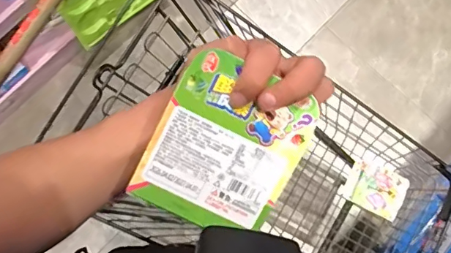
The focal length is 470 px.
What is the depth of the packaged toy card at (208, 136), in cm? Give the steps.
Opposite edges: (242, 59), (169, 212)
Physical span ≈ 11.9 cm
Span in the image = √((242 - 169)² + (212 - 59)²) = 170 px
Depth = focal length × physical span / span in the image = 470 × 11.9 / 170 = 32.9 cm
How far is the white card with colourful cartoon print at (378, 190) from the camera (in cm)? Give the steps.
Opposite edges: (348, 173), (403, 201)
Physical span ≈ 13.6 cm
Span in the image = √((403 - 348)² + (201 - 173)²) = 62 px
Depth = focal length × physical span / span in the image = 470 × 13.6 / 62 = 103.1 cm
